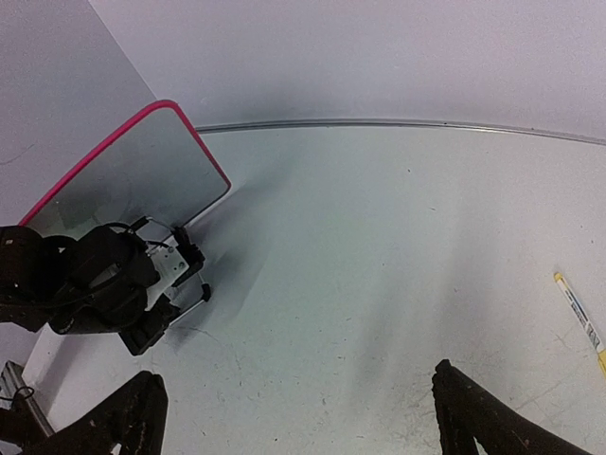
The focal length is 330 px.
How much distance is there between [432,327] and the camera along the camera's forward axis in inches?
12.13

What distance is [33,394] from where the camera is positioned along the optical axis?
0.449 meters

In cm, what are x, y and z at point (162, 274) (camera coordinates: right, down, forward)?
(-14.5, 5.0, 33.1)

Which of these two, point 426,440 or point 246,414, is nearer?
point 426,440

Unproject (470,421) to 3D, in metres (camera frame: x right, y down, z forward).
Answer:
(0.046, 0.052, 0.068)

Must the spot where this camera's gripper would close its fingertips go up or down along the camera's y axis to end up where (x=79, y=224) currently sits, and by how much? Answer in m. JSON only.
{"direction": "up", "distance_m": 0.056}

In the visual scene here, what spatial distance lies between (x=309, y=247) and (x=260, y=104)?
1.217 feet

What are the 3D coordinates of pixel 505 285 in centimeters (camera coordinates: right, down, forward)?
(22.6, 6.2, 29.9)

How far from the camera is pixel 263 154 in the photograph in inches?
23.17

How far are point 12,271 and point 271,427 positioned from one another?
0.292m

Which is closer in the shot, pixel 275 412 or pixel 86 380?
pixel 275 412

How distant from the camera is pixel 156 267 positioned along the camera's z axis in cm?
33.0

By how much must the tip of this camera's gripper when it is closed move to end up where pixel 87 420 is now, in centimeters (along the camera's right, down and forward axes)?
(-5.3, -0.4, -3.5)

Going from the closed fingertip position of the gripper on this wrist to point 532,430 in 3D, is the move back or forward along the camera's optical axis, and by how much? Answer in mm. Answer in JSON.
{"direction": "back", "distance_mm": 44}

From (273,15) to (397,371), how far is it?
0.536 m

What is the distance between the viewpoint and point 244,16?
0.475 metres

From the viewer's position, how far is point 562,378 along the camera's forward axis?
21.9 cm

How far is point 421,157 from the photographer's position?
44.6 centimetres

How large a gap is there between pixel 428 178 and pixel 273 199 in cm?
23.5

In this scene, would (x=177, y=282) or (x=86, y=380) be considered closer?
(x=177, y=282)

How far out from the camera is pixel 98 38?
580 mm

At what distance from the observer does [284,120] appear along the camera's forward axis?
64.6 centimetres

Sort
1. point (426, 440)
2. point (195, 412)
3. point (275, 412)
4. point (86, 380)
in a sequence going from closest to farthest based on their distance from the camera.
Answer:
point (426, 440) < point (275, 412) < point (195, 412) < point (86, 380)

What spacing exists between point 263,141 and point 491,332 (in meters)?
0.505

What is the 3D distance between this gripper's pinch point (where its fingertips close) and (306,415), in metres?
0.251

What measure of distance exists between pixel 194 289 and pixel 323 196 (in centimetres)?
22.7

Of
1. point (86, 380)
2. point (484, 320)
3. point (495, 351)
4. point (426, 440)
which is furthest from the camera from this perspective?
point (86, 380)
